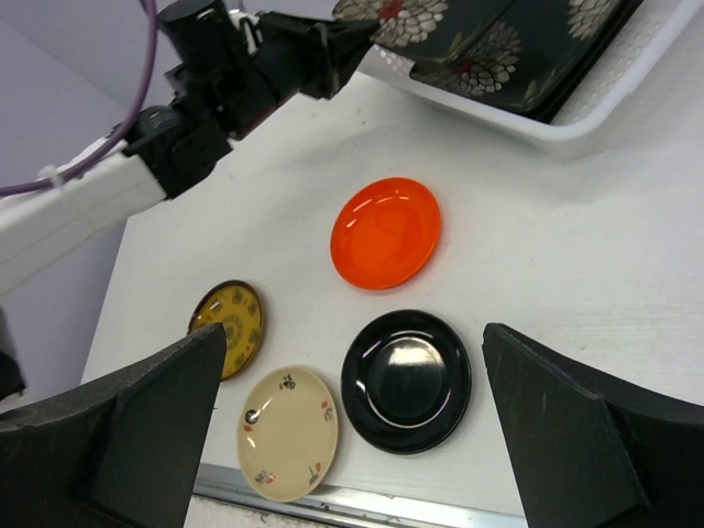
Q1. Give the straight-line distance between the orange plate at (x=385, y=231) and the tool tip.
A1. 401 mm

